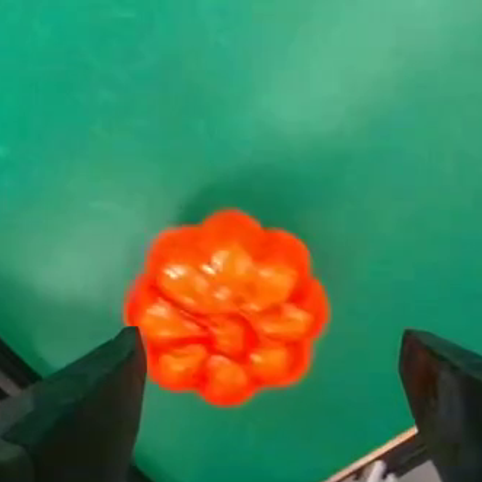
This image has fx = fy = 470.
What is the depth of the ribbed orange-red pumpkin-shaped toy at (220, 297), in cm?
18.6
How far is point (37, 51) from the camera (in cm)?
19.7
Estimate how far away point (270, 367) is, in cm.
18.3
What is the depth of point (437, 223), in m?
0.225
